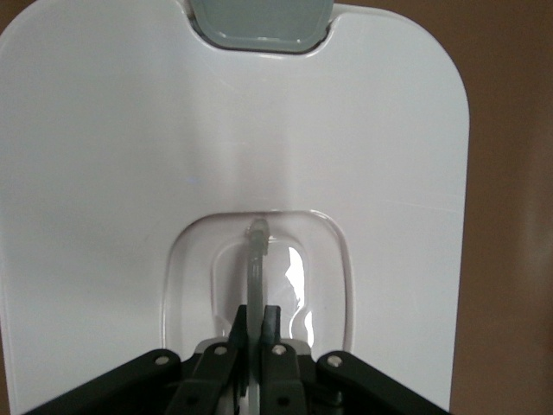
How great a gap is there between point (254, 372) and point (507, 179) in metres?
0.45

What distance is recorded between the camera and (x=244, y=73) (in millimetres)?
182

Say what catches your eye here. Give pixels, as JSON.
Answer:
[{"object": "clear handle", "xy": [258, 258]}]

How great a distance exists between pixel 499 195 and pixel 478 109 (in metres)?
0.12

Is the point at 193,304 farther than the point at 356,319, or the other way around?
the point at 356,319

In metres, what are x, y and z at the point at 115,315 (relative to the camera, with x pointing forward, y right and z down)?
(0.187, -0.092, 0.059)

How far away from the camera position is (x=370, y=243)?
21.9 centimetres

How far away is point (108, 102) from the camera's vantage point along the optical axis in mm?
169

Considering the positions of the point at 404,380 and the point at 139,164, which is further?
the point at 404,380

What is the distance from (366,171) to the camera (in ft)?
0.69

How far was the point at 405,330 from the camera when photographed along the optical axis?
0.24m

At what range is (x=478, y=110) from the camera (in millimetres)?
405

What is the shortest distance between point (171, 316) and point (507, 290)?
47.6 cm

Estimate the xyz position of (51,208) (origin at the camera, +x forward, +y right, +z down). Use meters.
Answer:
(0.172, -0.118, -0.001)

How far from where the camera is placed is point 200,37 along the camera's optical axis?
17.4cm

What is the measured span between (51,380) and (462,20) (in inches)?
19.70

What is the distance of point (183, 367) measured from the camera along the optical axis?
115 mm

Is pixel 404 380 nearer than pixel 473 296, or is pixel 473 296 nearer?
pixel 404 380
